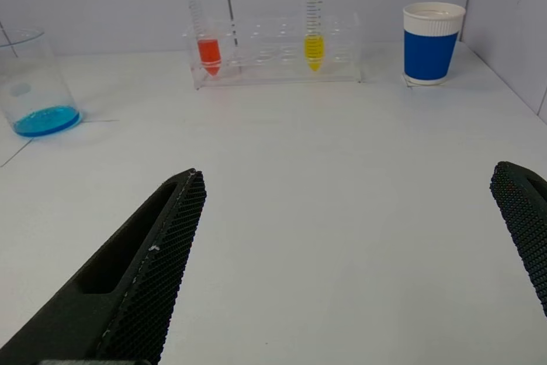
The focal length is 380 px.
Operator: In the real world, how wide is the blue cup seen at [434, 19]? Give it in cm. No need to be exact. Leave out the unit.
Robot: 6
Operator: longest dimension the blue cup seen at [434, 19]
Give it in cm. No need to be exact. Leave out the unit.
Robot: 11
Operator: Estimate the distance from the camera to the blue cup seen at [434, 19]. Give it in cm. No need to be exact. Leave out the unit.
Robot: 45
